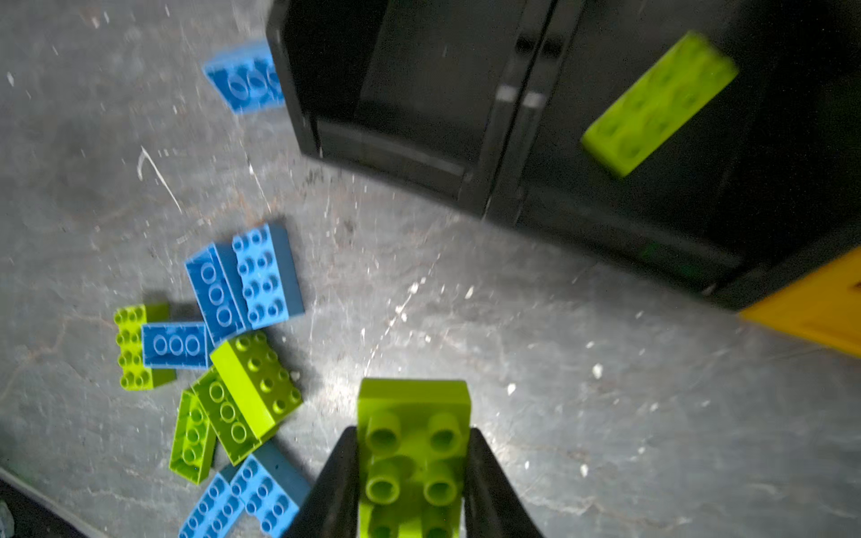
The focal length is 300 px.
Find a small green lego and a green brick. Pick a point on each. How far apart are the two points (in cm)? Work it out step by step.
Small green lego: at (237, 438), depth ~ 21.7 cm
Green brick: at (692, 71), depth ~ 15.2 cm
Difference in the image plane ~ 33.9 cm
Depth difference = 21.7 - 15.2 = 6.5 cm
Total distance = sqrt(difference in the image plane**2 + depth difference**2) = sqrt(33.9**2 + 6.5**2) = 34.5 cm
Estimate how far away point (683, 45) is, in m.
0.152
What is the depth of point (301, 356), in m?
0.227
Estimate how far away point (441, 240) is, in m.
0.199
